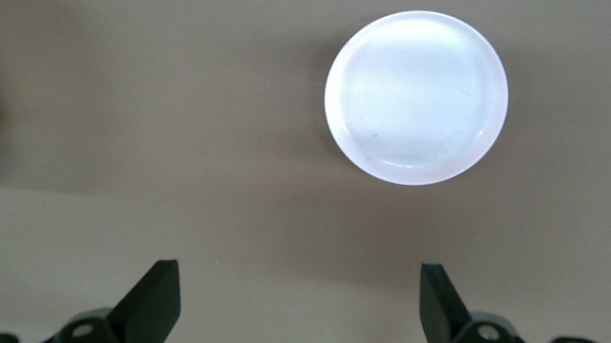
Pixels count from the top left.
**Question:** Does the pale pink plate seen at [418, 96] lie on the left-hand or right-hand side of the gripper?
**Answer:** Right.

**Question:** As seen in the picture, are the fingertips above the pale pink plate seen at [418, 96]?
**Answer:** No.

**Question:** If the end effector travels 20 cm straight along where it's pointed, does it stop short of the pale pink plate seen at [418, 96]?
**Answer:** Yes.

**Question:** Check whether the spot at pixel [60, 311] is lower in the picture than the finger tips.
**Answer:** Yes.

